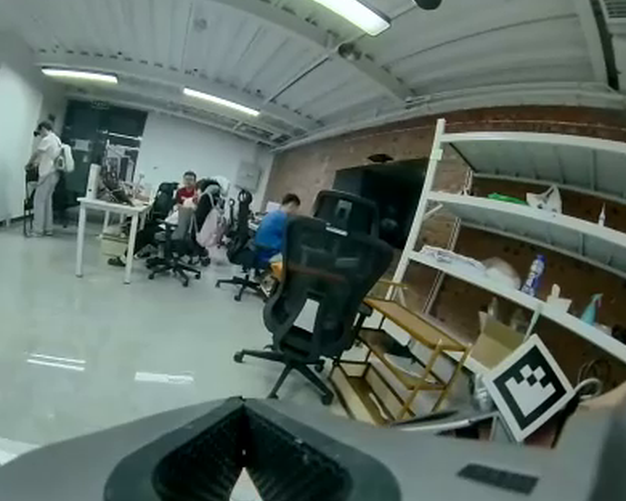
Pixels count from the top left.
### depth check: point [95, 357] beyond point [119, 127]? (yes/no)
no

### Could you work out the distance between point [402, 82] and point [119, 127] in cm? Use a full sentence.
Point [119, 127] lies at a distance from point [402, 82] of about 482cm.

### I'm wondering how far point [225, 384] is from point [180, 304]. Use cm. Tell me briefly.
Straight-line distance, point [180, 304] to point [225, 384]: 105cm.

### What is the distance between the camera and point [402, 82] in cm? Use a full sentence.
Looking through the camera, point [402, 82] is about 268cm away.

### So how far away from us is point [225, 384] in this picture in cm? Use a full sentence.
The camera depth at point [225, 384] is 118cm.

### distance camera point [180, 304]
Use cm. Use a full sentence.
Relative to the camera, point [180, 304] sits at a depth of 190cm.

